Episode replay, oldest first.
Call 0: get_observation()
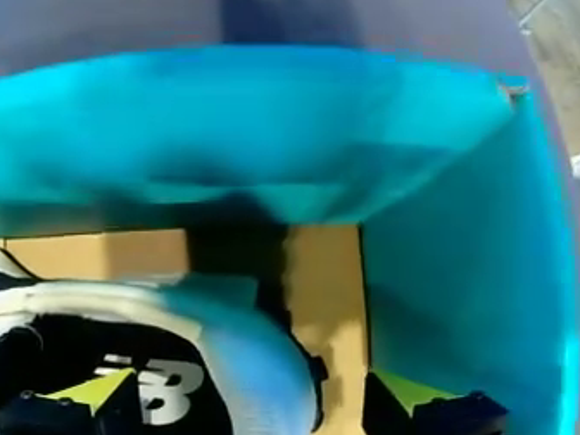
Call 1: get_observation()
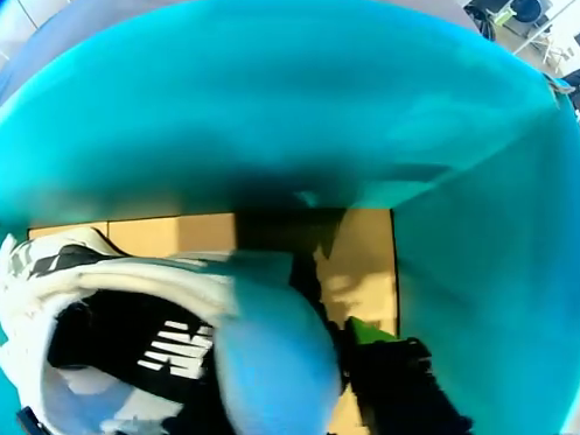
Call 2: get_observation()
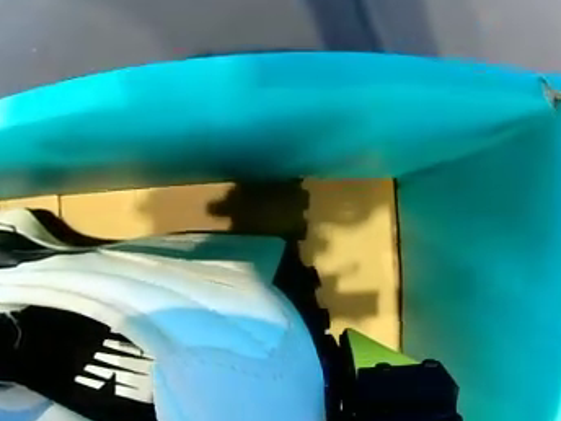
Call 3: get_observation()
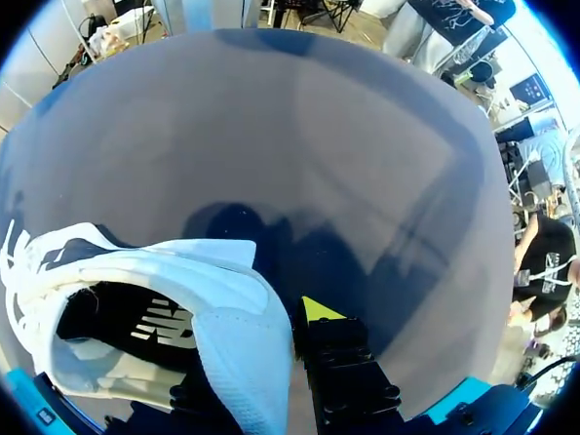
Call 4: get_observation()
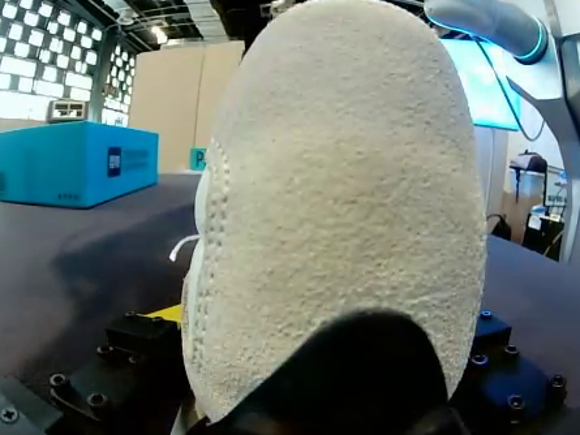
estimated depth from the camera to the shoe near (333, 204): 0.048 m
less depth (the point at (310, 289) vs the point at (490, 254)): The point at (310, 289)
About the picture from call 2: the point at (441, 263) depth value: 0.144 m
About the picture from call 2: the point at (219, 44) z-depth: 0.200 m
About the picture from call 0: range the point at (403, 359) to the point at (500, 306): 0.075 m
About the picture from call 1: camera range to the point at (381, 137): 0.066 m
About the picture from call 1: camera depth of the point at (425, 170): 0.090 m
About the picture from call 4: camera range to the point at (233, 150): 0.053 m
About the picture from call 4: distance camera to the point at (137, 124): 2.337 m
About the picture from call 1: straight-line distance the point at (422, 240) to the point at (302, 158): 0.087 m
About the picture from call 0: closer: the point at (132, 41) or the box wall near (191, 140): The box wall near (191, 140)
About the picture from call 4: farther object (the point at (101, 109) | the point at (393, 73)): The point at (101, 109)
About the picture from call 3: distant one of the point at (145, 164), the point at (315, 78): The point at (315, 78)
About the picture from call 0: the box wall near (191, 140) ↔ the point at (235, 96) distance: 0.024 m
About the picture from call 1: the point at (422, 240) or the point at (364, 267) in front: The point at (422, 240)
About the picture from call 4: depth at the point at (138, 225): 0.314 m
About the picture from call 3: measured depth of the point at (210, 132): 0.174 m
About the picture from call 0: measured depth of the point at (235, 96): 0.075 m
